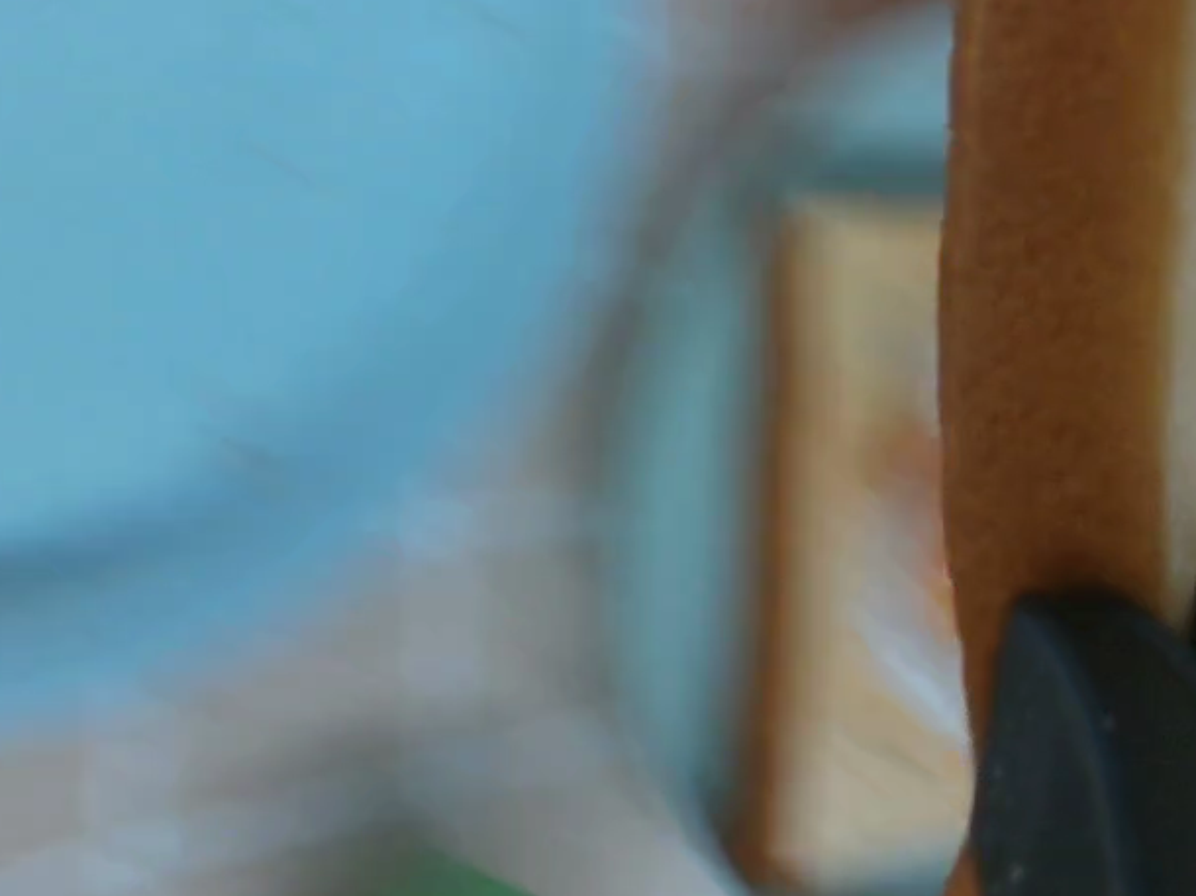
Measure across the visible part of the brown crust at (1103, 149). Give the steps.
Real size: about 1.3 cm
Edge pixels: (952, 144), (1185, 152)
Apparent size = sqrt((1185 - 952)^2 + (152 - 144)^2) = 233 px
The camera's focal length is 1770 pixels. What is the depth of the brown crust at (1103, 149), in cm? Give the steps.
Distance = focal length * real size / apparent size = 1770 * 1.3 / 233 = 9.9 cm
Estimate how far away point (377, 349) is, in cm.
26.0
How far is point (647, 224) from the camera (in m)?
0.297
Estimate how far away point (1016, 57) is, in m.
0.103
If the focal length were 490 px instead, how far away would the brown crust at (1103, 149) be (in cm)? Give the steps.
Distance = focal length * real size / apparent size = 490 * 1.3 / 233 = 2.7 cm
